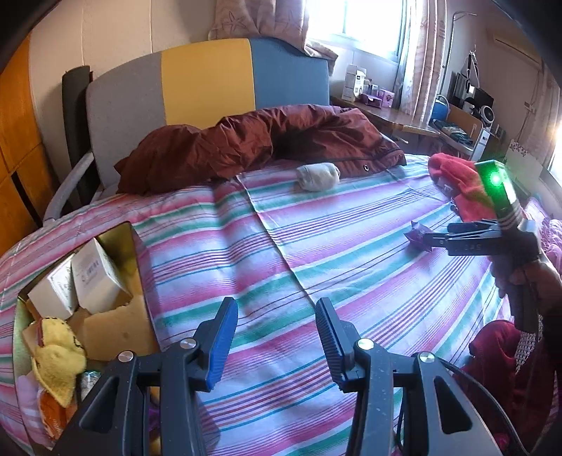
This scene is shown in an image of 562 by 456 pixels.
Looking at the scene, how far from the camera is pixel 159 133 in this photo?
343mm

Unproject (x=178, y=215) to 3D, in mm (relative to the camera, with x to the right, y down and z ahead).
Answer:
(-150, -46, 307)

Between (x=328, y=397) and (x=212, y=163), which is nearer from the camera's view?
(x=328, y=397)

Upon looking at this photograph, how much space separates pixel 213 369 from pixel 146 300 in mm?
130

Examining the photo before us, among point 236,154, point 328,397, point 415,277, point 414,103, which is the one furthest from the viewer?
point 414,103

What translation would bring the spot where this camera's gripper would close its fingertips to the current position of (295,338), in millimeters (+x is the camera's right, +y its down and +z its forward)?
(19, 55, 65)

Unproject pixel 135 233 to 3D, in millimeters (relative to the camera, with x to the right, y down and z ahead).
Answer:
(-173, -15, 224)

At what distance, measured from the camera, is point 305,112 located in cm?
38.7

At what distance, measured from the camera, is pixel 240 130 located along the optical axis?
1.060 ft

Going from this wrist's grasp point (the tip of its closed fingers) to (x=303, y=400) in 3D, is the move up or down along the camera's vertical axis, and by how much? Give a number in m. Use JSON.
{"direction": "down", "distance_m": 0.102}

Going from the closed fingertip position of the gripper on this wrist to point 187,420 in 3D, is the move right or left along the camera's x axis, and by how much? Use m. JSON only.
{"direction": "left", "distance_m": 0.023}

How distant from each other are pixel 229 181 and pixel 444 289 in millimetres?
393

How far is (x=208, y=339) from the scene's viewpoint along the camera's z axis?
0.246ft

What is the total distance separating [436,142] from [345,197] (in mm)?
1542

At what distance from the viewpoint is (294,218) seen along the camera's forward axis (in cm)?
31.3

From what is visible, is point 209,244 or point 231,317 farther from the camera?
point 209,244

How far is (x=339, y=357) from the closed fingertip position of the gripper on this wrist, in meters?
0.07

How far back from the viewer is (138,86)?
0.54 meters

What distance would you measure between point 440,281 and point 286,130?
0.38 m

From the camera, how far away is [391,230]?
313mm

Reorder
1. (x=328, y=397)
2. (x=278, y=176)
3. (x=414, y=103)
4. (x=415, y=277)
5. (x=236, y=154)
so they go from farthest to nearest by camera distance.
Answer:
(x=414, y=103) > (x=278, y=176) > (x=236, y=154) > (x=415, y=277) > (x=328, y=397)

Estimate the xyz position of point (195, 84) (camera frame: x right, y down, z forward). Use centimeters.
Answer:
(-31.1, -62.4, 62.0)

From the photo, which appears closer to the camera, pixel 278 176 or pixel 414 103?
pixel 278 176

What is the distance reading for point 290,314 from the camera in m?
0.21

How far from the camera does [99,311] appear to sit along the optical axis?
0.523ft

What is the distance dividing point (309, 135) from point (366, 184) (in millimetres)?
154

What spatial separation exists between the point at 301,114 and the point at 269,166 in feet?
0.43
